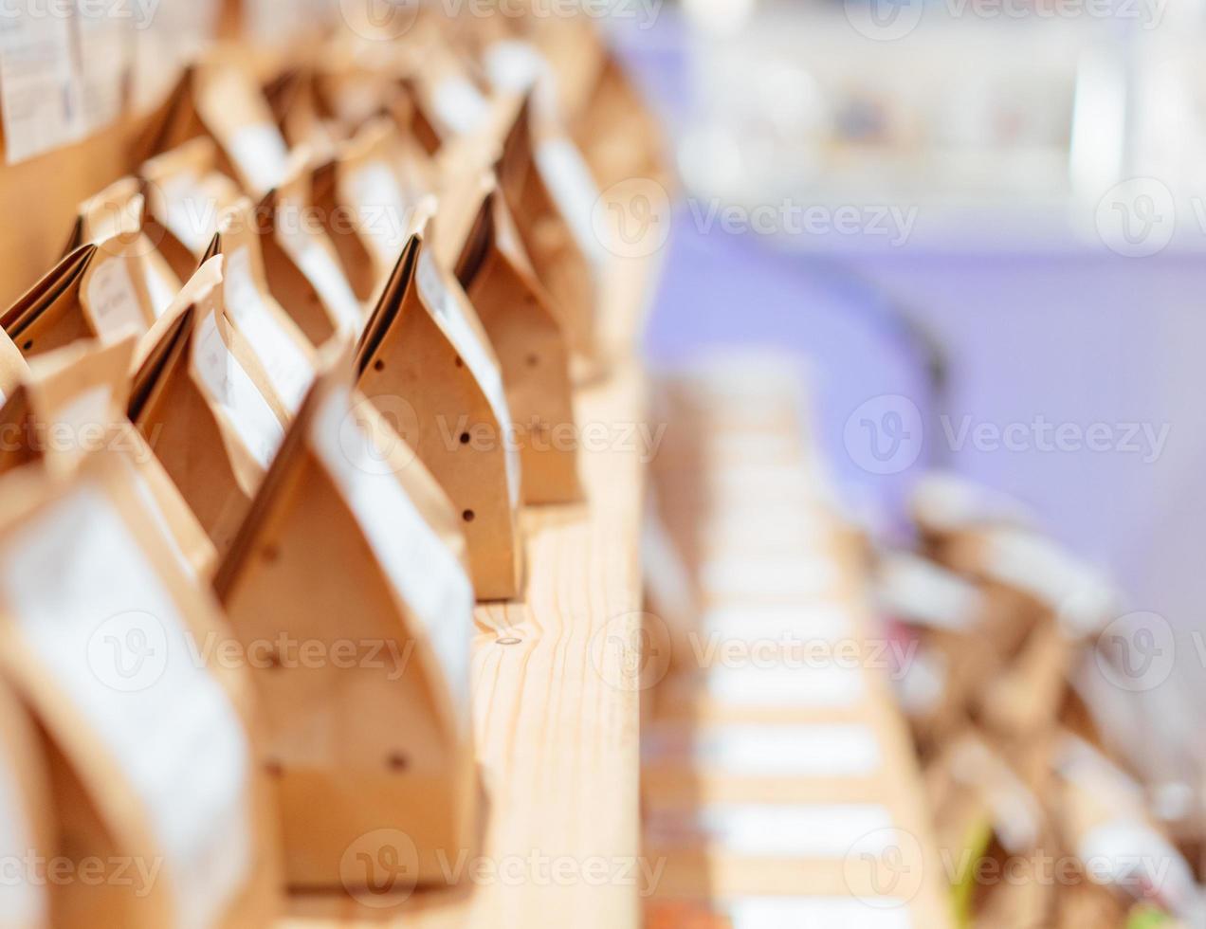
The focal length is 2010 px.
1. Can you estimate how wide the kraft paper package @ x=371, y=641 actually is? Use a full sentence.
The kraft paper package @ x=371, y=641 measures 3.1 in across.
2. Compute the real length of the kraft paper package @ x=371, y=641. Use a full sentence.
The longest measurement of the kraft paper package @ x=371, y=641 is around 7.3 in.
3. How far off is the kraft paper package @ x=371, y=641 from whoever took this picture? Use a full sentence.
From the lens, the kraft paper package @ x=371, y=641 is about 27.2 in away.
